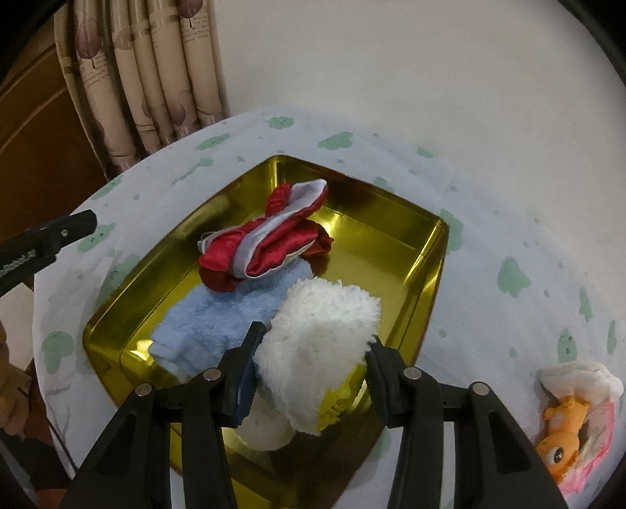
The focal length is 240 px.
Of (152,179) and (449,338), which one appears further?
(152,179)

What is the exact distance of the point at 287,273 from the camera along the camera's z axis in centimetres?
15.6

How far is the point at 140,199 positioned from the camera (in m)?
0.256

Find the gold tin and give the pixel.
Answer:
(430, 282)

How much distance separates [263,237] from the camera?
5.06 inches

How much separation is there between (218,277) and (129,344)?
10.7 centimetres

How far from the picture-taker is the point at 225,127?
0.375 metres

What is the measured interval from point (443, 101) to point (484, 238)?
0.207 m

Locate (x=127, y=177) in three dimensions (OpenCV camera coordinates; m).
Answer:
(-0.309, -0.143, 0.289)

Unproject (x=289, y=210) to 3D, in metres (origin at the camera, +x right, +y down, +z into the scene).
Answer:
(-0.016, -0.034, 0.149)

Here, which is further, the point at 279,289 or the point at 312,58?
the point at 312,58

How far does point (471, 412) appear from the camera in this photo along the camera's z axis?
5.4 centimetres

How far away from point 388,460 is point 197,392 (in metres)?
0.130

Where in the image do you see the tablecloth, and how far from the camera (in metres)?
(508, 219), 0.253 metres

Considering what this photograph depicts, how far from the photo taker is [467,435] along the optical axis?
0.049m

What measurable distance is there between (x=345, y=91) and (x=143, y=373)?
48.1cm

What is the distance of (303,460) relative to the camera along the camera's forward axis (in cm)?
11.3

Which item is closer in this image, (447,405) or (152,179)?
(447,405)

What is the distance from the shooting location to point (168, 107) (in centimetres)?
48.7
